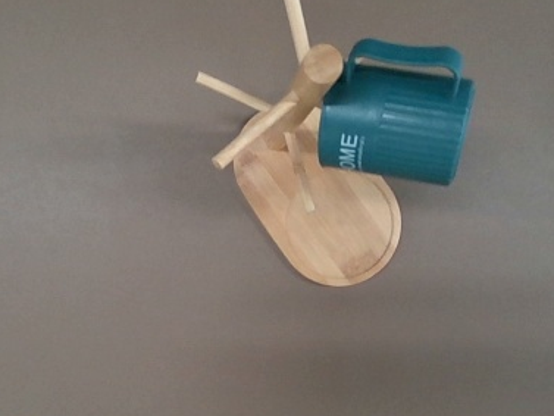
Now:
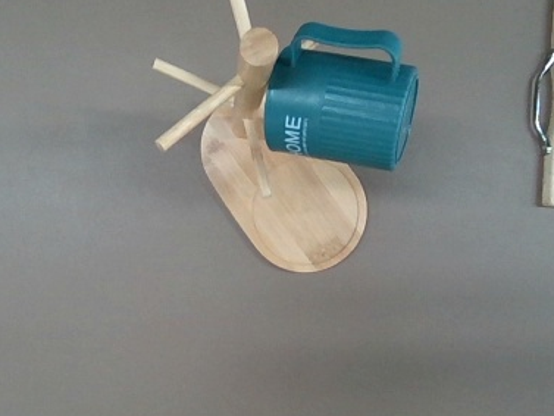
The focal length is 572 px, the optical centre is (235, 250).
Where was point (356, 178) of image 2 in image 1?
[390, 190]
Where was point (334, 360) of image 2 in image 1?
[367, 374]
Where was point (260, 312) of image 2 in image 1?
[293, 326]
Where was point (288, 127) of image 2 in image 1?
[344, 145]
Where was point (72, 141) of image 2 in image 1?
[103, 153]
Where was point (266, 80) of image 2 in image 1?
[322, 96]
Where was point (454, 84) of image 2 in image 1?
[488, 96]
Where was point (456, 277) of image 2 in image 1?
[489, 289]
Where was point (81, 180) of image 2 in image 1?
[112, 192]
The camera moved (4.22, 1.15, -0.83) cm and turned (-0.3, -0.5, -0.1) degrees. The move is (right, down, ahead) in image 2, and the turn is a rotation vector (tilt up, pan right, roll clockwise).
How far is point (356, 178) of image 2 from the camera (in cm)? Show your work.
Same point in image 1: (390, 190)
Lens distortion: small
With the camera's turn undone = (390, 190) rotated by (0.3, 0.5, 0.1) degrees = (396, 187)
Disparity in x = 396 − 356 = 40 px
Pixels from centre = 396 − 235 = 161 px
Depth = (focal length × move right − pixels from centre × move ahead) / disparity = (572 × 4.22 − 161 × (-0.83)) / 40 = (2413.84 − (-133.63)) / 40 = 2547.47 / 40 = 63.7 cm
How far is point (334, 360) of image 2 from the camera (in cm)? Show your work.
Same point in image 1: (367, 374)
Lens distortion: small
With the camera's turn undone = (367, 374) rotated by (0.3, 0.5, 0.1) degrees = (372, 371)
Disparity in x = 372 − 334 = 38 px
Pixels from centre = 372 − 235 = 137 px
Depth = (focal length × move right − pixels from centre × move ahead) / disparity = (572 × 4.22 − 137 × (-0.83)) / 38 = (2413.84 − (-113.71)) / 38 = 2527.55 / 38 = 66.5 cm
